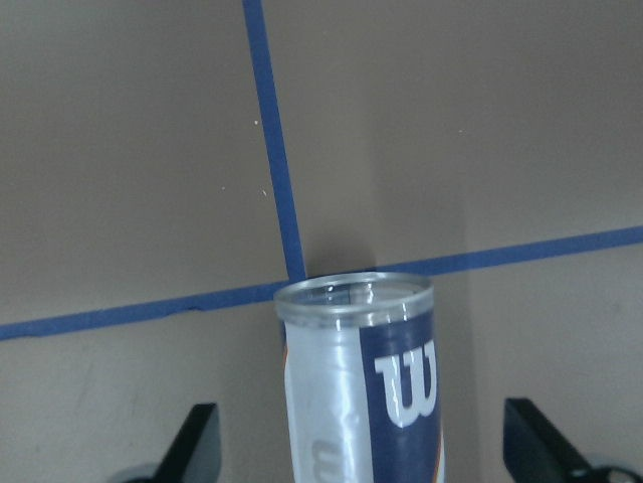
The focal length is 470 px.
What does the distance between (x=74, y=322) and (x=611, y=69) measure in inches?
12.79

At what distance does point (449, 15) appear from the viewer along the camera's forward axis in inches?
9.81

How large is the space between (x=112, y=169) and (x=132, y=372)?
111 millimetres

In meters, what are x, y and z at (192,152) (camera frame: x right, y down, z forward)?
(-0.069, -0.048, 0.249)

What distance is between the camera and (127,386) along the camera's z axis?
25.8cm

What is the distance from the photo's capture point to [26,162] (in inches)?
9.66

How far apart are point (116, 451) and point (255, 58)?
9.00 inches

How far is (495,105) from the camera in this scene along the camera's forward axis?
254 millimetres

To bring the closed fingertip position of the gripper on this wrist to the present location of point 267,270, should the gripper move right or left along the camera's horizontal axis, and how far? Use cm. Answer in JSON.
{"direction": "left", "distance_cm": 4.2}

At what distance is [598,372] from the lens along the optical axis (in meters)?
0.270

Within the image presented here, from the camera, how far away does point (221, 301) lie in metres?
0.256

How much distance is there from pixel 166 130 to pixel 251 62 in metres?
0.058

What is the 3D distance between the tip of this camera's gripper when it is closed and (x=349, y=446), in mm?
41

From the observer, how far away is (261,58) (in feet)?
0.809

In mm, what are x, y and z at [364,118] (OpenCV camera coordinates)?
(22, -67, 252)

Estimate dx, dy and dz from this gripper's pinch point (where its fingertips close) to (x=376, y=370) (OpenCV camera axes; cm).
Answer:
(0.9, -0.7, 2.7)

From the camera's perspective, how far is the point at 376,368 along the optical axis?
187 mm

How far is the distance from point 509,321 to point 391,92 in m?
0.144

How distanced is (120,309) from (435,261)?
175 mm

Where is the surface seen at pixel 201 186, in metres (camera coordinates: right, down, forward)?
(-0.065, -0.030, 0.251)

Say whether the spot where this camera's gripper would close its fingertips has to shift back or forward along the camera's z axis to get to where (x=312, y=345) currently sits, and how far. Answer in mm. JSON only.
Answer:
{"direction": "forward", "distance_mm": 33}

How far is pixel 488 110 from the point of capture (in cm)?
25.4
